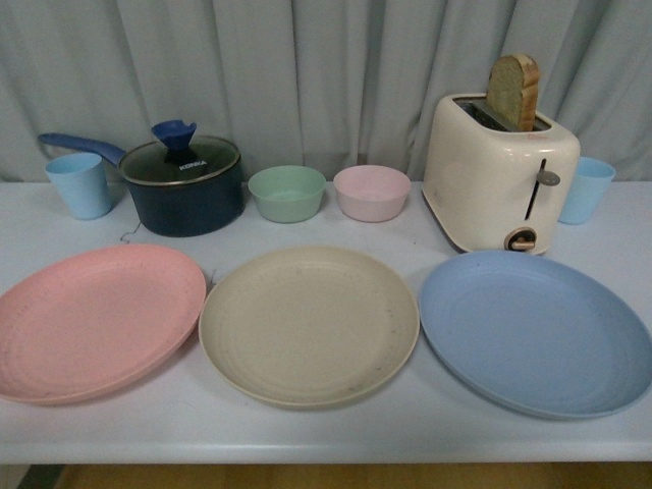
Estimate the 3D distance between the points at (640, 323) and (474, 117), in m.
0.33
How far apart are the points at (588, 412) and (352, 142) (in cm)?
46.8
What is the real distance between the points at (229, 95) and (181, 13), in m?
0.12
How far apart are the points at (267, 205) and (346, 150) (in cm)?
16.0
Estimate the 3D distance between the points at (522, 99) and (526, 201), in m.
0.13
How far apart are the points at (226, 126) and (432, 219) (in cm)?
35.3
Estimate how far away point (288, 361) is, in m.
0.38
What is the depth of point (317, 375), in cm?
36.8
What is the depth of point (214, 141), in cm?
63.1
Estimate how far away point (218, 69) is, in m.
0.57
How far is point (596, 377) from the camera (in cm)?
38.4
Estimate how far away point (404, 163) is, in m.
0.68
